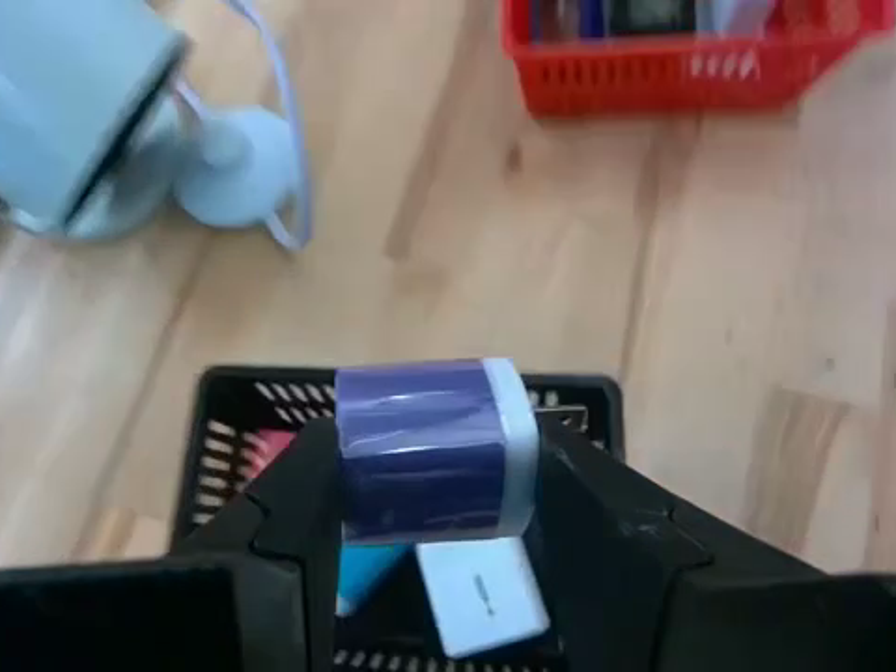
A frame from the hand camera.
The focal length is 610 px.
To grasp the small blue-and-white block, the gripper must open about 3.1 cm.
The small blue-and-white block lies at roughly 9.2 cm from the camera.
